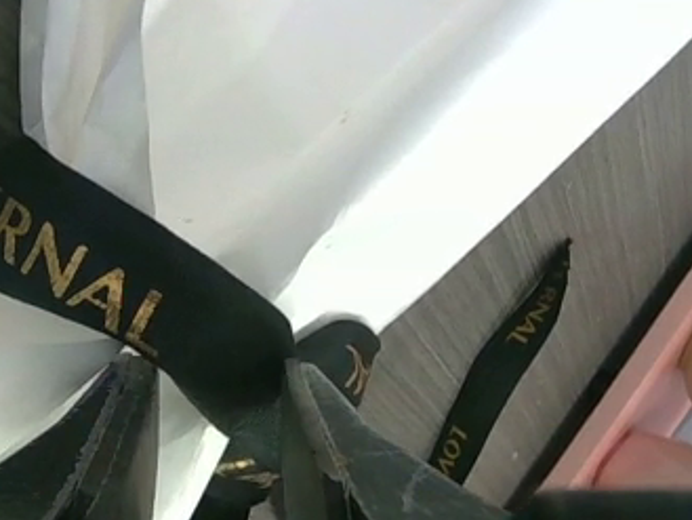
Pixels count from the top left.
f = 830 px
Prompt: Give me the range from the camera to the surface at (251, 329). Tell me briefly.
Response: Its depth is about 5.8 inches.

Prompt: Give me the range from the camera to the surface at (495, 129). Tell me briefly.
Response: Its depth is about 7.5 inches.

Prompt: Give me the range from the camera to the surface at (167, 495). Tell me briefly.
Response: Its depth is about 6.4 inches.

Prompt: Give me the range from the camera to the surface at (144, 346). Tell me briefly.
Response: Its depth is about 5.6 inches.

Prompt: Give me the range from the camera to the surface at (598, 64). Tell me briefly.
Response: Its depth is about 7.9 inches.

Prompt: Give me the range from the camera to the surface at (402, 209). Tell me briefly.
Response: Its depth is about 7.3 inches.

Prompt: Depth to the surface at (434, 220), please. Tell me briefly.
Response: Somewhere near 7.6 inches.

